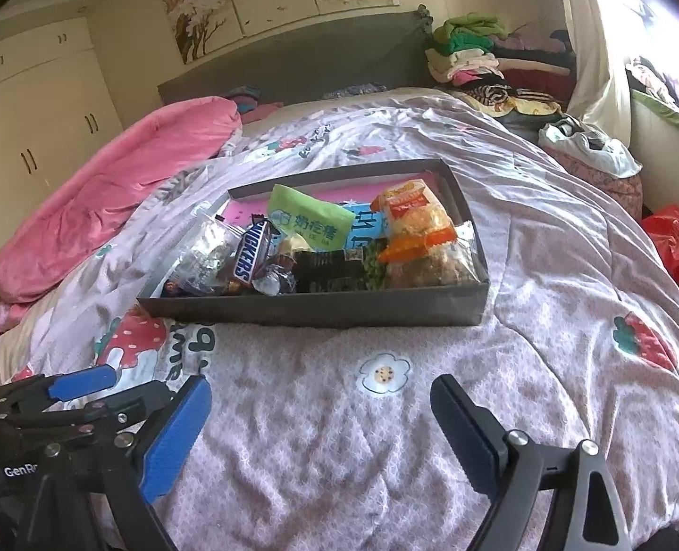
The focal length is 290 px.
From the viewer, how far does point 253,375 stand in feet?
0.61

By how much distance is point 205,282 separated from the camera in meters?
0.22

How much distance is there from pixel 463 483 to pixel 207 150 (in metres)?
1.00

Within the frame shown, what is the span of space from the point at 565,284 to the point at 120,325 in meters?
0.40

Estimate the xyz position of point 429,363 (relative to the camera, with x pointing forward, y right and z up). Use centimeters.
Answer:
(16.9, 5.7, -5.4)

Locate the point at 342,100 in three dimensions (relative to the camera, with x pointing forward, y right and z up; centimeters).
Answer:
(142.1, 3.1, 99.3)

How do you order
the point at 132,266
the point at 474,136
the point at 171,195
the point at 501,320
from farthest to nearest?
the point at 171,195 → the point at 474,136 → the point at 132,266 → the point at 501,320

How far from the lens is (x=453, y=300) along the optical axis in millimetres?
170

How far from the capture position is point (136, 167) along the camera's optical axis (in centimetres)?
63.2

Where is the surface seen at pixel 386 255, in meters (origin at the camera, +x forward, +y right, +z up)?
(0.167, 0.027, 0.012)

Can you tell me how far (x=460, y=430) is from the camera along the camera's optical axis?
3.06 inches

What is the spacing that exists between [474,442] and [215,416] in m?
0.17

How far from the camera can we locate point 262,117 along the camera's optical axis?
161.7cm

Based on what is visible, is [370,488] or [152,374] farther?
[152,374]

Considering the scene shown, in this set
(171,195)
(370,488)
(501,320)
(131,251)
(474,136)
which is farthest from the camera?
(171,195)

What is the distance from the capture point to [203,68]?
170.0 cm

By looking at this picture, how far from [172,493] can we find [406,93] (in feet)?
5.81

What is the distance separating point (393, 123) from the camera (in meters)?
0.66

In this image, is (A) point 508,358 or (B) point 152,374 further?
(B) point 152,374

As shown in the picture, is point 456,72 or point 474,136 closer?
point 474,136

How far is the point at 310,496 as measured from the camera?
0.385 feet

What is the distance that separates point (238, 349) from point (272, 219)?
11.3 cm

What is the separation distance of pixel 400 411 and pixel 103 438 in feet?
0.49
